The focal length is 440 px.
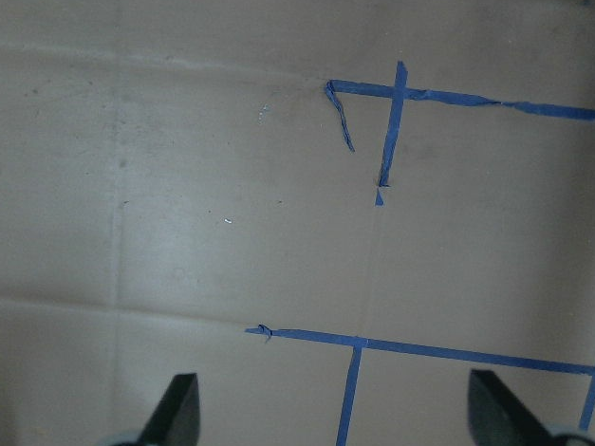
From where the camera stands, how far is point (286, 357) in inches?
17.55

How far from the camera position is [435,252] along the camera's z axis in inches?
16.46

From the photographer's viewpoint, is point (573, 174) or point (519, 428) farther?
point (573, 174)

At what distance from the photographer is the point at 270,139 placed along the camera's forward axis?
0.40 meters

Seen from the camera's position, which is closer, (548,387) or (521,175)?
(521,175)

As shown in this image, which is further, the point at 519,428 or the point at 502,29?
the point at 502,29

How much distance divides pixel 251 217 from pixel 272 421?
0.22 meters

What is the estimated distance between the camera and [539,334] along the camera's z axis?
1.412 feet

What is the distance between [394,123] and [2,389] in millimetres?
487

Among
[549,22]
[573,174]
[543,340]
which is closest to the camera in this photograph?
[549,22]

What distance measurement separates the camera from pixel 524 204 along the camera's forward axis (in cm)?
40.6

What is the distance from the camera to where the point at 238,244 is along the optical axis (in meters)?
0.42

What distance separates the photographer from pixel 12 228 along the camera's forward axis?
0.43 m

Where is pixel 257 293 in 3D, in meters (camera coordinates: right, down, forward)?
(-0.039, 0.069, 0.434)

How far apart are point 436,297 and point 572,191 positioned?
157 mm

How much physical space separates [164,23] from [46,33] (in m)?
0.11

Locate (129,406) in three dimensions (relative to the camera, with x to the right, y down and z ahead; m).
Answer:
(-0.177, 0.194, 0.465)

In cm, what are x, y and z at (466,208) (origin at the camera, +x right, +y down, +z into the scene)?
(15.6, -1.4, 40.9)

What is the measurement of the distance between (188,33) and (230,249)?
0.649 feet

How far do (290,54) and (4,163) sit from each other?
0.29 metres

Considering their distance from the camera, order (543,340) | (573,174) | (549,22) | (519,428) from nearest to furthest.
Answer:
1. (519,428)
2. (549,22)
3. (573,174)
4. (543,340)

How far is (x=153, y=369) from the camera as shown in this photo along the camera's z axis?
45.5cm

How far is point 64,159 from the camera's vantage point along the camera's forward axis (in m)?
0.41
